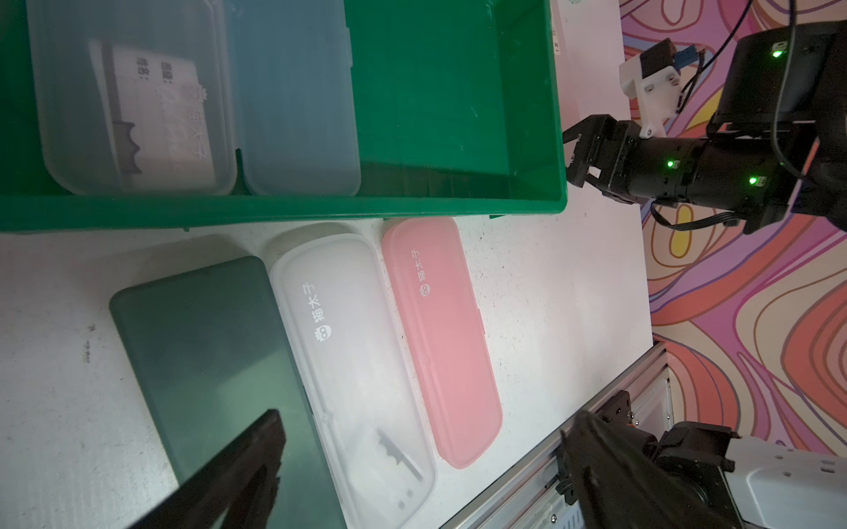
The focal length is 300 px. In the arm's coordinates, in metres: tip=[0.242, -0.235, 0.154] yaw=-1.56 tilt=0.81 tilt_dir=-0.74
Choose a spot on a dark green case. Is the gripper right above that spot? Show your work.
Dark green case: at (206, 343)
Where the gripper would land: (314, 356)
Error right in the image ≈ -0.059 m
Error up in the image ≈ 0.015 m
Image right, in the arm's axes = (cos(yaw), sin(yaw)) = (cos(-1.56), sin(-1.56)) = (0.011, -1.000)
Image up, in the arm's axes = (-sin(yaw), cos(yaw)) = (1.000, 0.011)
Move = error right · image right + error up · image up = -0.059 · (0.011, -1.000) + 0.015 · (1.000, 0.011) = (0.014, 0.059) m
Target = tip + move = (0.242, -0.235) + (0.014, 0.059) = (0.256, -0.176) m
Distance to move = √(0.014² + 0.059²) = 0.061 m
Lined up (within 0.02 m)? 0.061 ≥ 0.02, so no
